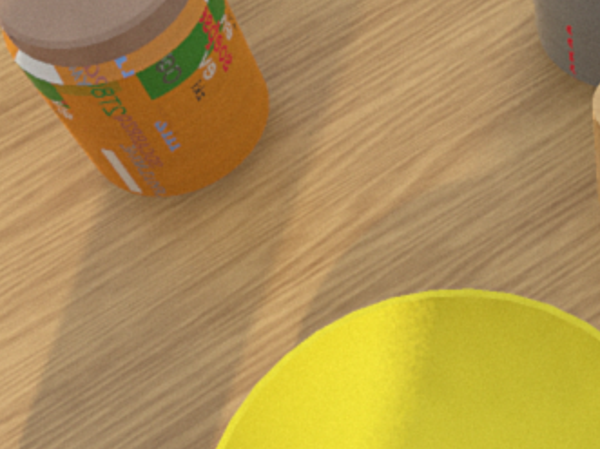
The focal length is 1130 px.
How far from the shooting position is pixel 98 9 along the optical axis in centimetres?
45.2

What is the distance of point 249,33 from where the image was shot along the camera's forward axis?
575 millimetres

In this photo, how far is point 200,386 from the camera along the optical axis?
1.576 feet

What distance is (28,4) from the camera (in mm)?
463

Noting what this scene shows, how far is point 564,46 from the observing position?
49.1 cm

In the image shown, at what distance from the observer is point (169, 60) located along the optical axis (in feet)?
1.515
